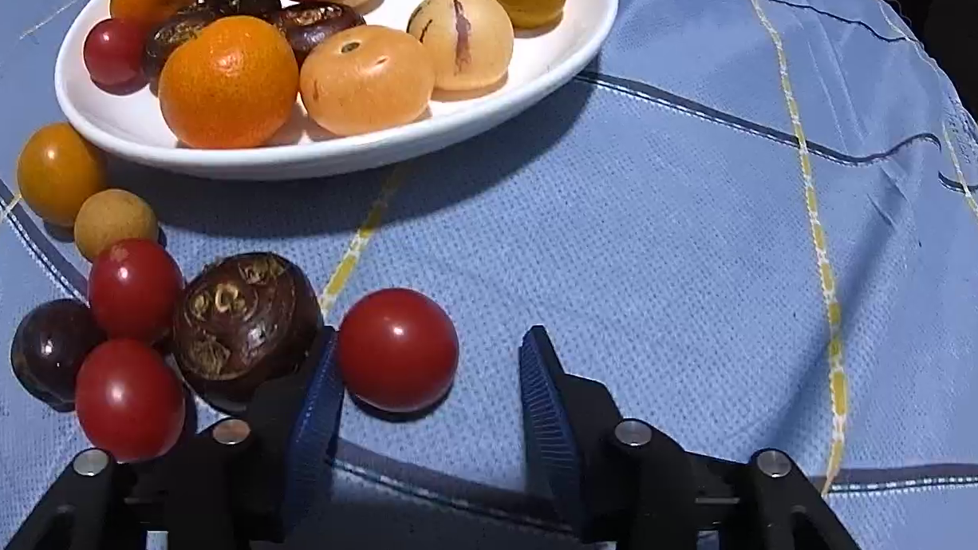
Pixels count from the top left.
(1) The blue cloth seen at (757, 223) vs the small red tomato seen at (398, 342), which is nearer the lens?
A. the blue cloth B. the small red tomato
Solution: B. the small red tomato
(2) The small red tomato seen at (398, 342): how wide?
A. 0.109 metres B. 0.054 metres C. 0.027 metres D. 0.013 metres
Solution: C. 0.027 metres
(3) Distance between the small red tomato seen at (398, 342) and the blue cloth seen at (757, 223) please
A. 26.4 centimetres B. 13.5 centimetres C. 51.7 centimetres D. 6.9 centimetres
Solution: B. 13.5 centimetres
